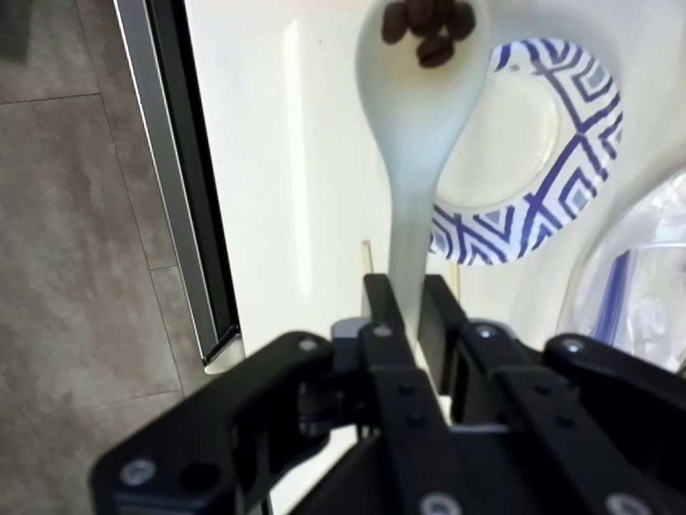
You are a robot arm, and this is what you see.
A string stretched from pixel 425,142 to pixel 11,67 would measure 1158 mm.
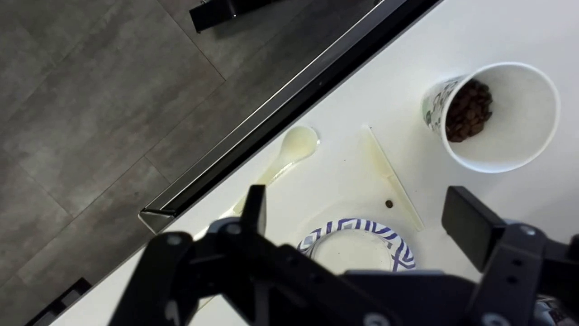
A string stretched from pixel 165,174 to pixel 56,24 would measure 703 mm.
